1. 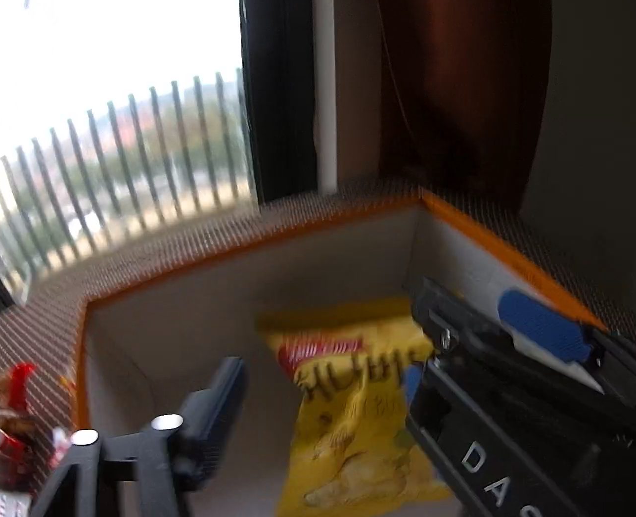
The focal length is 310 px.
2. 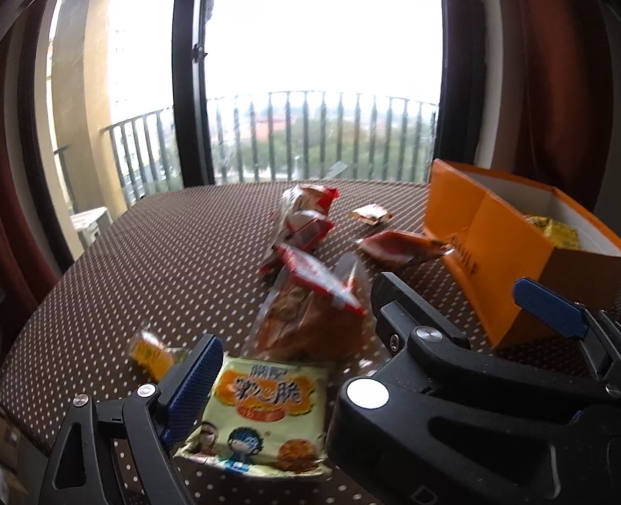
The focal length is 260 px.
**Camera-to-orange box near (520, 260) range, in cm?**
17cm

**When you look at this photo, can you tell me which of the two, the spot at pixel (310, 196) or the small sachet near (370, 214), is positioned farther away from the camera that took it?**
The small sachet near (370, 214)

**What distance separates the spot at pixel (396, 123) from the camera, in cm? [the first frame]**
52cm

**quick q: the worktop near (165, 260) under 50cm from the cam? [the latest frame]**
Yep

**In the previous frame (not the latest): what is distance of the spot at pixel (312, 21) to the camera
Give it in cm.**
42cm

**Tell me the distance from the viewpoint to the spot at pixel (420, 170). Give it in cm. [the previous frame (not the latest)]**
56cm

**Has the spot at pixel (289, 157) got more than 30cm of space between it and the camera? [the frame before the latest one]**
Yep

